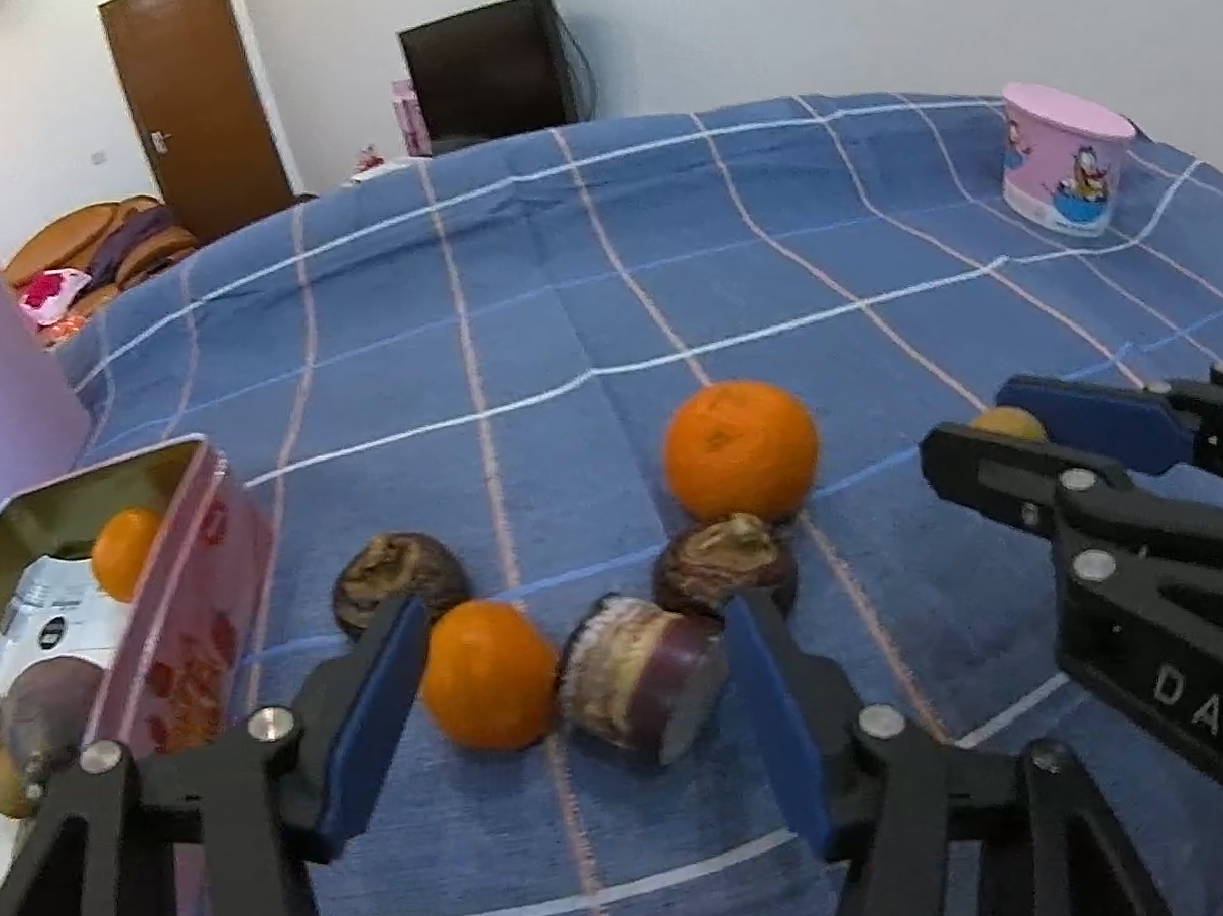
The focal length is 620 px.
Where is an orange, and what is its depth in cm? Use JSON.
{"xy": [741, 444], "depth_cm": 16.1}
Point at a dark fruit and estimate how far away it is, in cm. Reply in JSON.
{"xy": [399, 563], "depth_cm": 16.5}
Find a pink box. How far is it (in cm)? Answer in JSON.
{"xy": [1066, 144], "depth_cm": 25.5}
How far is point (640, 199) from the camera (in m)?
0.345
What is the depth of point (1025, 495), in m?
0.095
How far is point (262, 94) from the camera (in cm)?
327.2
